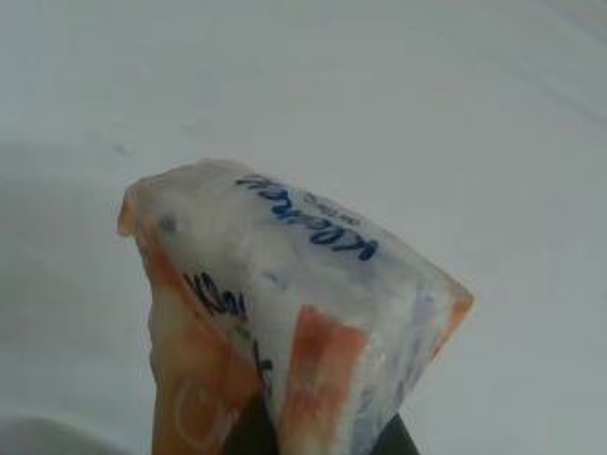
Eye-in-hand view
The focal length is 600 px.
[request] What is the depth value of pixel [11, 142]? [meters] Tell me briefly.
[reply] Along the camera's viewing axis, pixel [11, 142] is 0.263 m out.
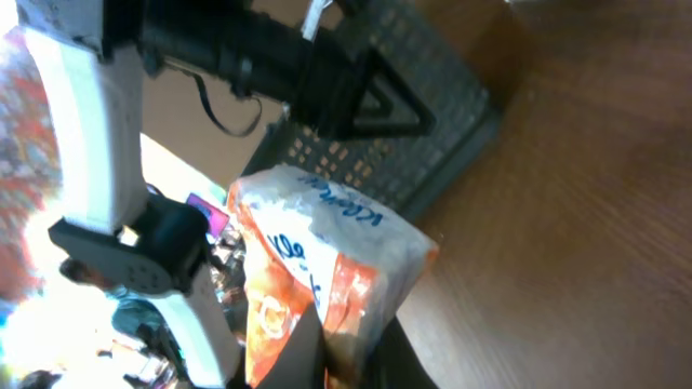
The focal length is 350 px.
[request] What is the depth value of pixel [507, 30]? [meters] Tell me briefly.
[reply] Along the camera's viewing axis, pixel [507, 30] is 0.718 m out.
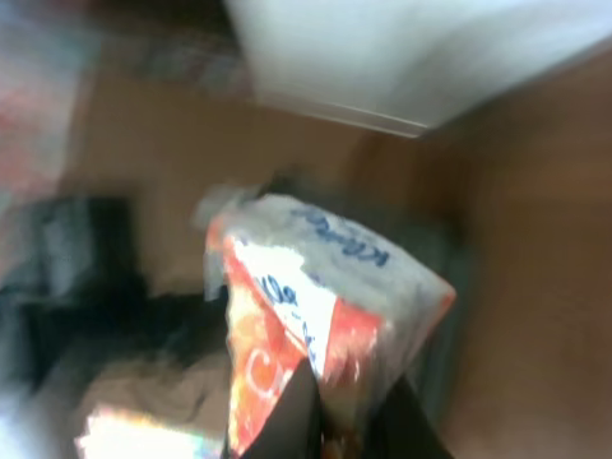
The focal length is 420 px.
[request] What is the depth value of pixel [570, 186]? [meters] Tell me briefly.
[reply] Along the camera's viewing axis, pixel [570, 186] is 0.369 m out.
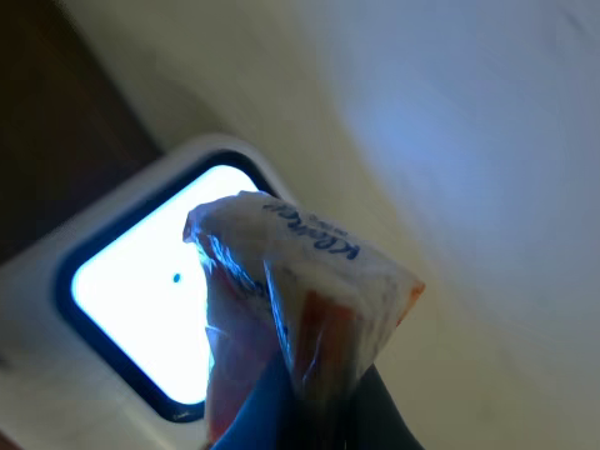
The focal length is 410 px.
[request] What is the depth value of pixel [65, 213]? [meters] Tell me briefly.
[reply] Along the camera's viewing axis, pixel [65, 213] is 0.198 m out.
